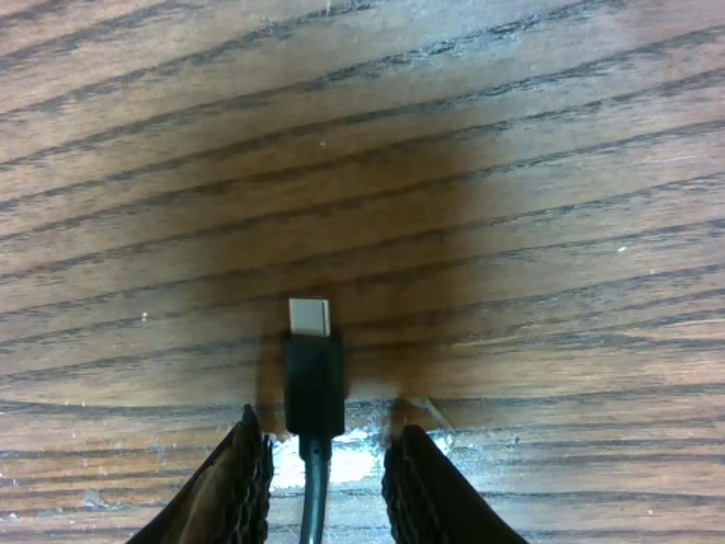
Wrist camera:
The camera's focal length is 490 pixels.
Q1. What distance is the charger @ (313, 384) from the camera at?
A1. 9.3 cm.

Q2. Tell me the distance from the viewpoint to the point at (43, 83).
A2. 8.7 cm.

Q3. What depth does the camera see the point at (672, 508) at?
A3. 10.5 cm.

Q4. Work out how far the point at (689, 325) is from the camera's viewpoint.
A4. 9.5 cm.

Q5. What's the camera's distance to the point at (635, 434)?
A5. 10.1 cm.

